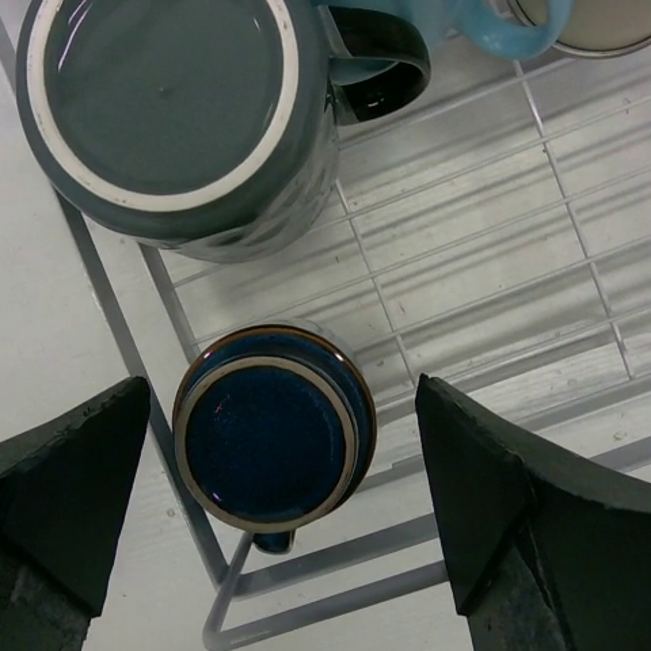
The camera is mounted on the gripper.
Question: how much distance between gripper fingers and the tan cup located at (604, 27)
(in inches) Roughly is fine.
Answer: 7

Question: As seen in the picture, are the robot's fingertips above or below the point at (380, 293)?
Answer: below

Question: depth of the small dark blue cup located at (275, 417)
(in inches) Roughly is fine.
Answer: 6

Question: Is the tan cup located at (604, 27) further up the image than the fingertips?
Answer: yes

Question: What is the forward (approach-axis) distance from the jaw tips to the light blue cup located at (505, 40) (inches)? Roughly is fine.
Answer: 5

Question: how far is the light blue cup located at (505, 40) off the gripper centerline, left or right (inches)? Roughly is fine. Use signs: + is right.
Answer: 3

